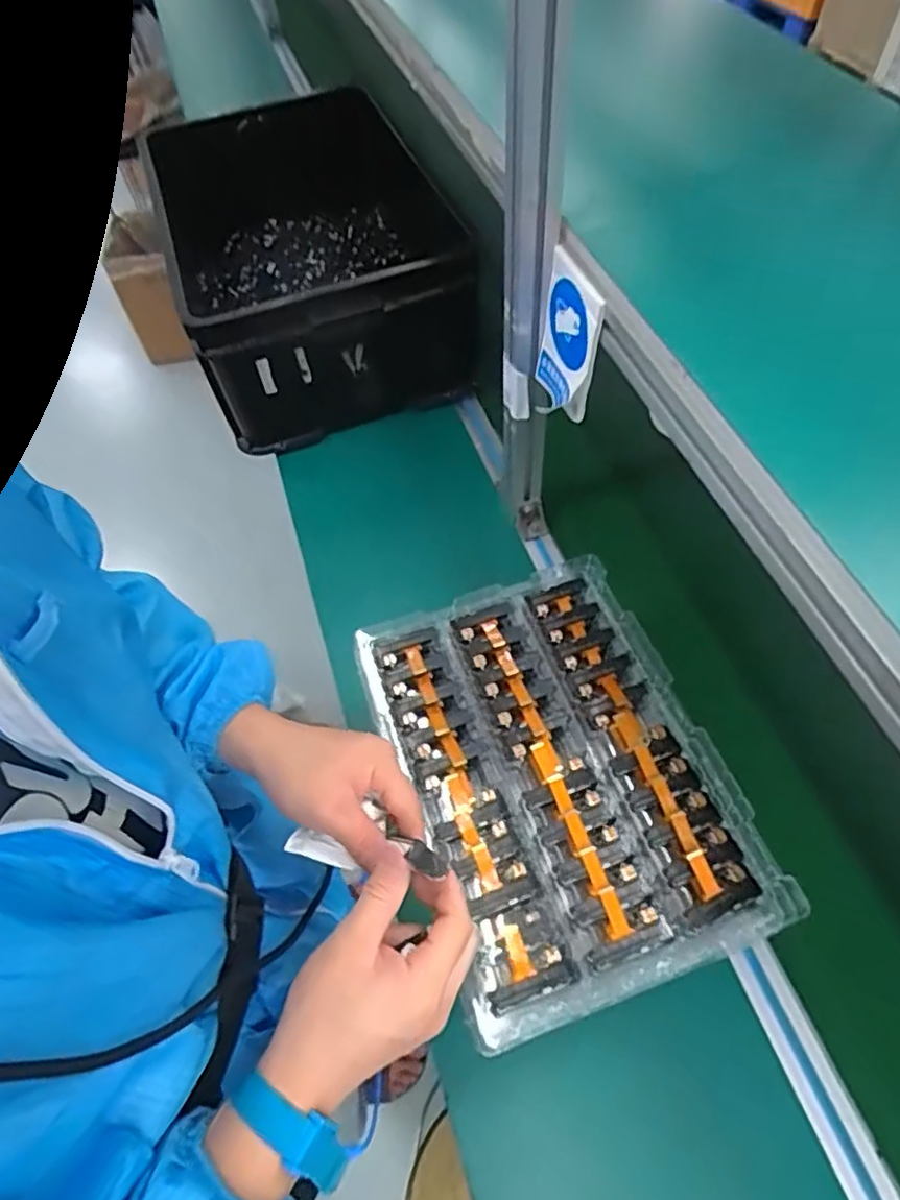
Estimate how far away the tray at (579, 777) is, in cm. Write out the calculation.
Opposite edges: (478, 592), (650, 990)
True size ~ 40.0 cm
Apparent size = sqrt((650 - 478)**2 + (990 - 592)**2) = 434 px
Focal length ~ 680 px
Distance = focal length * true size / apparent size = 680 * 40.0 / 434 = 62.7 cm
